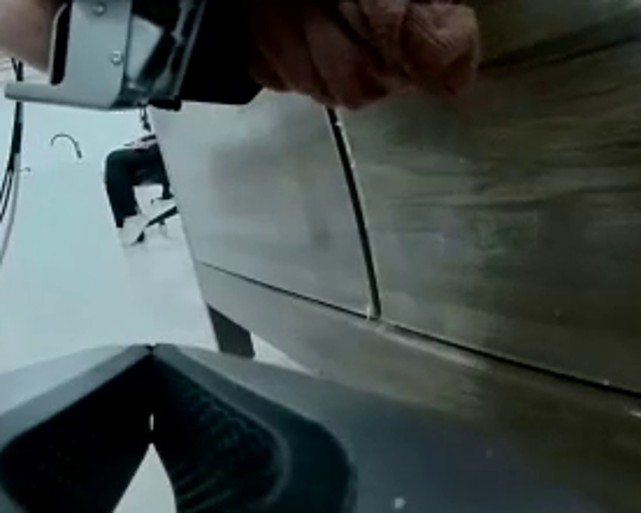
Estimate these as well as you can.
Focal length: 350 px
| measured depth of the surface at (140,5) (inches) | 4.1 |
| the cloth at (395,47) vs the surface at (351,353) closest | cloth at (395,47) |
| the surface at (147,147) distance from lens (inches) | 76.4 |
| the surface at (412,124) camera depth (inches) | 7.8 |
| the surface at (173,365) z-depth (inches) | 3.7 |
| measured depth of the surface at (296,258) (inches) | 13.5 |
